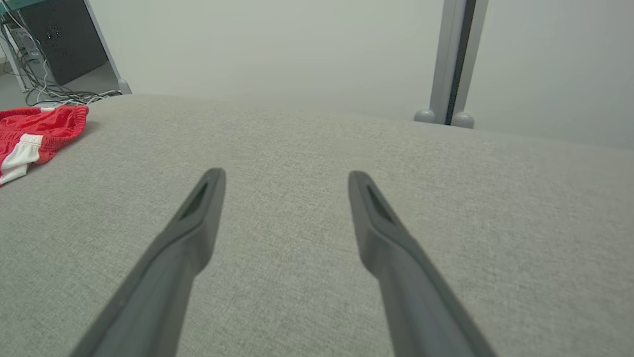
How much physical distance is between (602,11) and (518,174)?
37.5 centimetres

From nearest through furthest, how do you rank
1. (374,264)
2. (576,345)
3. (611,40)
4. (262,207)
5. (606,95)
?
1. (374,264)
2. (576,345)
3. (262,207)
4. (611,40)
5. (606,95)

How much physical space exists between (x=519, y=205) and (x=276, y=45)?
0.60 m

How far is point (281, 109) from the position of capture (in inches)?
17.77

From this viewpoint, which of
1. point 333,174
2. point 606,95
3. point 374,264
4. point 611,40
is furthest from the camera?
point 606,95

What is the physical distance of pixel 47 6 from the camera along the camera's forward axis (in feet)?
5.46

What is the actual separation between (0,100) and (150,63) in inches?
72.78

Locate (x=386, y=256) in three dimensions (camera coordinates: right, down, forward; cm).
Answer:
(1.7, 1.9, 8.1)

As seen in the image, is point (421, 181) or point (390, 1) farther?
point (390, 1)

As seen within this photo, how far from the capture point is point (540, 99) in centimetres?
55.9

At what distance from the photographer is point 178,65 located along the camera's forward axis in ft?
2.81

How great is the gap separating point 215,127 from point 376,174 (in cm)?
22.5

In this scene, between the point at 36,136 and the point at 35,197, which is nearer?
the point at 35,197

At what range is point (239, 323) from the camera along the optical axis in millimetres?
191

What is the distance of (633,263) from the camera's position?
20.9cm

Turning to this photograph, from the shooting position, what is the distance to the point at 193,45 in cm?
79.1

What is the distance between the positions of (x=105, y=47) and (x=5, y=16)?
1.37 meters

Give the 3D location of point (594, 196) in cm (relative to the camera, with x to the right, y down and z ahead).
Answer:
(22.2, 1.4, 26.2)

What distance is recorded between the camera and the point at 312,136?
366mm

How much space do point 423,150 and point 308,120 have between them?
0.15 m

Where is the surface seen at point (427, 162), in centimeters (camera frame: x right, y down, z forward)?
(10.5, -1.6, 30.8)

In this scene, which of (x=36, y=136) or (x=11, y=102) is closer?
(x=36, y=136)

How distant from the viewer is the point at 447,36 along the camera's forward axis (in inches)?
21.84
